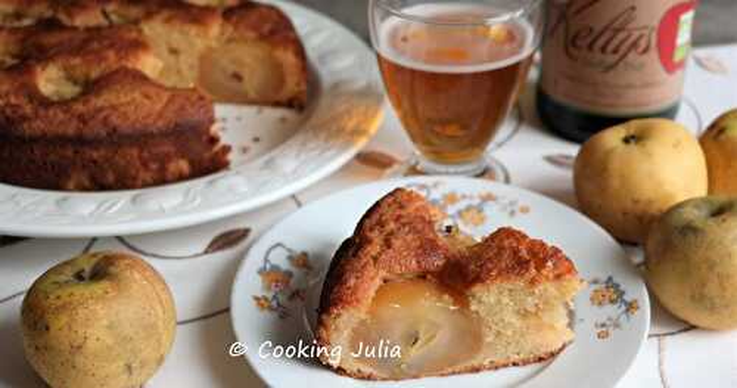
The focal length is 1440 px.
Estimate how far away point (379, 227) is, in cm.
69.7
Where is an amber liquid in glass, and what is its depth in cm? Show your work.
Position in the image: (453, 80)
Endpoints: (428, 158), (479, 6)
Span in the image = √((479 - 428)² + (158 - 6)²) = 160 px
Physical span ≈ 8.9 cm
Depth = focal length × physical span / span in the image = 1440 × 8.9 / 160 = 80.1 cm
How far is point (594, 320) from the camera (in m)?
0.686
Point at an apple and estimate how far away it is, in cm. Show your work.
Position in the image: (637, 174)
Endpoints: (578, 204), (697, 143)
Span in the image = √((697 - 578)² + (204 - 143)²) = 134 px
Physical span ≈ 7.0 cm
Depth = focal length × physical span / span in the image = 1440 × 7.0 / 134 = 75.2 cm
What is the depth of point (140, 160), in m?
0.815
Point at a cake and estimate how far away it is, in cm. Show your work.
Position in the image: (439, 298)
Endpoints: (322, 295), (572, 298)
Span in the image = √((572 - 322)² + (298 - 295)²) = 250 px
Physical span ≈ 11.7 cm
Depth = focal length × physical span / span in the image = 1440 × 11.7 / 250 = 67.4 cm
